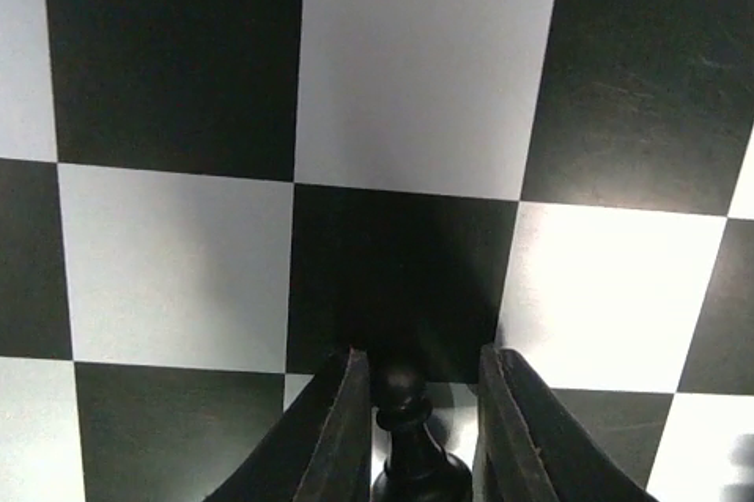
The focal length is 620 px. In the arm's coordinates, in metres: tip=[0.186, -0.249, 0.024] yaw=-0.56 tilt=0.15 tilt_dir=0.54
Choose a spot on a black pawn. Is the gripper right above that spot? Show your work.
Black pawn: pixel (421, 496)
Spot straight below the gripper: (425, 387)
Offset right in the picture ≈ -0.001 m
Offset up in the picture ≈ -0.011 m
Picture right, in the arm's axes = (cos(yaw), sin(yaw)) = (cos(-0.56), sin(-0.56)) = (0.847, -0.531)
Picture up, in the arm's axes = (-sin(yaw), cos(yaw)) = (0.531, 0.847)
Move = offset right × picture right + offset up × picture up = -0.001 × (0.847, -0.531) + (-0.011) × (0.531, 0.847) = (-0.007, -0.009) m
Target = tip + move = (0.186, -0.249) + (-0.007, -0.009) = (0.179, -0.258) m
Distance to move = √((-0.007)² + (-0.009)²) = 0.011 m
Lined up (within 0.02 m)? 0.011 < 0.02, so yes
